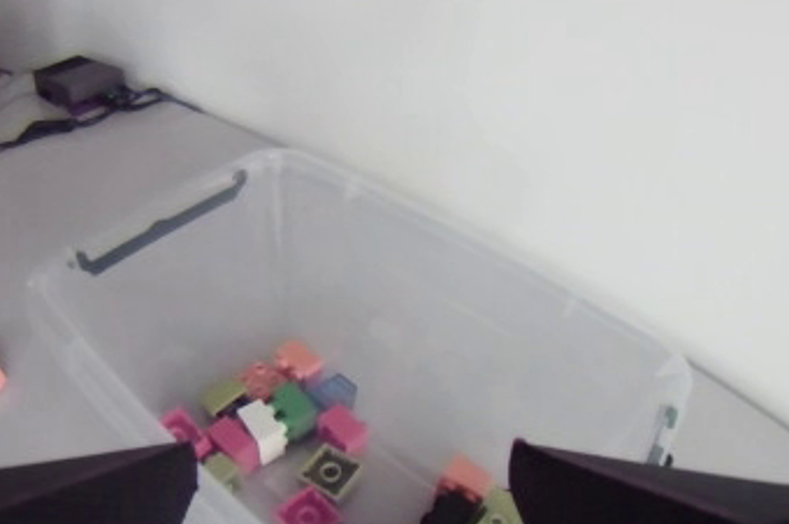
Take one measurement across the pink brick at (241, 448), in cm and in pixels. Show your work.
Actual size ≈ 4.2 cm
Edges: (215, 422), (259, 466)
Apparent size = √((259 - 215)² + (466 - 422)²) = 62 px
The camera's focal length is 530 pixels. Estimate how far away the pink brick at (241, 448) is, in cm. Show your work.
Distance = focal length · actual size / apparent size = 530 · 4.2 / 62 = 35.9 cm
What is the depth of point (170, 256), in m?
0.30
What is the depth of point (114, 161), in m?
0.67
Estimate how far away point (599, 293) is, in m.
0.51
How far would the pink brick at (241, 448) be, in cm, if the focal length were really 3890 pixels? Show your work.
Distance = focal length · actual size / apparent size = 3890 · 4.2 / 62 = 263.5 cm
